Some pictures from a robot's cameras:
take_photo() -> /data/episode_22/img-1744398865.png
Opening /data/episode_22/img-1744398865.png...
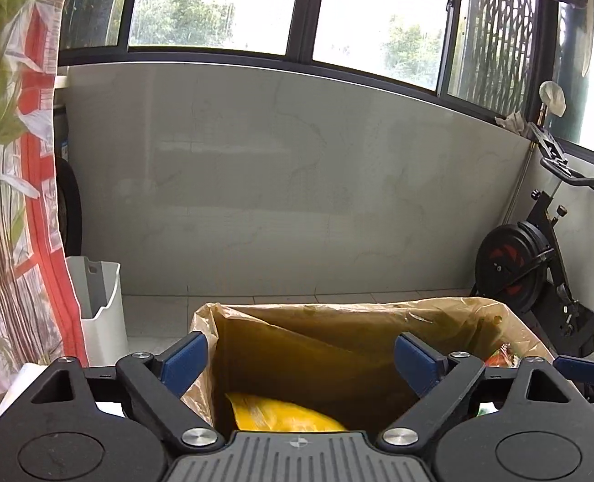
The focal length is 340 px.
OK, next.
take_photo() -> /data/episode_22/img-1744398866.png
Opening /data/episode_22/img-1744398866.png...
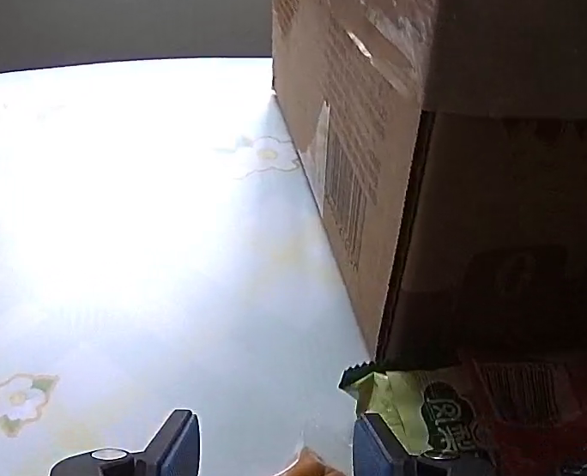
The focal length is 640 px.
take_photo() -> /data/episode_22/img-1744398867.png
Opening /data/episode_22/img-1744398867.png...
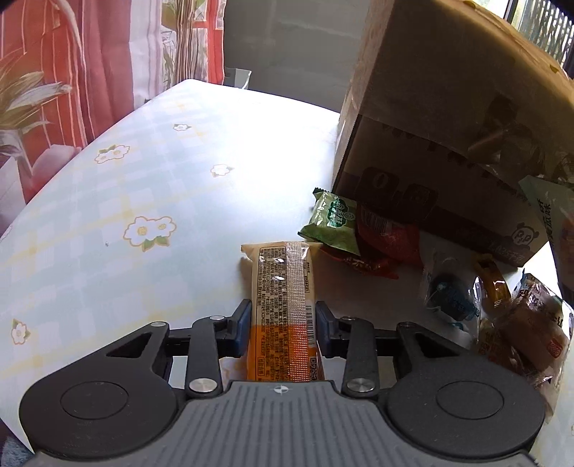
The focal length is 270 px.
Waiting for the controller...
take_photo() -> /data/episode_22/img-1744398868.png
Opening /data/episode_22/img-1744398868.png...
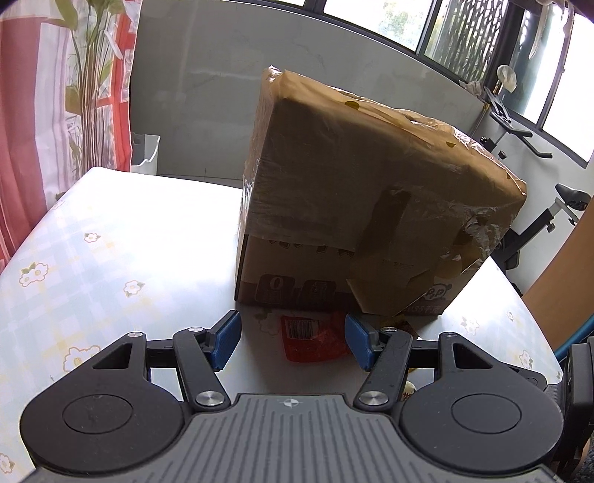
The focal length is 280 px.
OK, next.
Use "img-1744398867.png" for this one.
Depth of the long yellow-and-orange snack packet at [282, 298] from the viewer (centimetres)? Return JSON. {"answer_cm": 14}
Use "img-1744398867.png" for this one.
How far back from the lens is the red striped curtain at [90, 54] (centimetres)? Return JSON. {"answer_cm": 23}
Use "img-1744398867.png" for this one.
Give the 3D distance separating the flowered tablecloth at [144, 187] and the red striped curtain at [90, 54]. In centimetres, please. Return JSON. {"answer_cm": 24}
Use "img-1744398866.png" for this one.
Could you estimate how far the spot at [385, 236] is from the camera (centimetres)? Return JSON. {"answer_cm": 18}
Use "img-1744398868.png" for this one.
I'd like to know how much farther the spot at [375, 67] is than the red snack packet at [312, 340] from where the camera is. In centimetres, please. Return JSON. {"answer_cm": 95}
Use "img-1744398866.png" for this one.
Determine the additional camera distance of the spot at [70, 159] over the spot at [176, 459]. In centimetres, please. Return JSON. {"answer_cm": 18}
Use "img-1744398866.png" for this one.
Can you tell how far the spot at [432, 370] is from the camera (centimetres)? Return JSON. {"answer_cm": 19}
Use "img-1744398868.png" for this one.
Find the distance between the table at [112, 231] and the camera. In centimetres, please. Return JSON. {"answer_cm": 32}
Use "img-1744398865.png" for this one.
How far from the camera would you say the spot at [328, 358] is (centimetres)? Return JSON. {"answer_cm": 29}
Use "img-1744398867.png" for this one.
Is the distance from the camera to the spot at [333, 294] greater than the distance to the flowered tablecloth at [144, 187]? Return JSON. {"answer": false}
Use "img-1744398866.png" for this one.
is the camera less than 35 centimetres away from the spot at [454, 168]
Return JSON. {"answer": true}
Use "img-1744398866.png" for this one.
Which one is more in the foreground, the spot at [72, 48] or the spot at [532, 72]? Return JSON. {"answer": "spot at [532, 72]"}
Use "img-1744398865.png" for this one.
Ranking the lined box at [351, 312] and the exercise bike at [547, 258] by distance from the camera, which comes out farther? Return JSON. {"answer": "exercise bike"}
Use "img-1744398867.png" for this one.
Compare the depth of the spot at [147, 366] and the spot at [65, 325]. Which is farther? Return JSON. {"answer": "spot at [65, 325]"}
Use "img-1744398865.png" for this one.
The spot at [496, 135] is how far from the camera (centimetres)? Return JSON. {"answer_cm": 149}
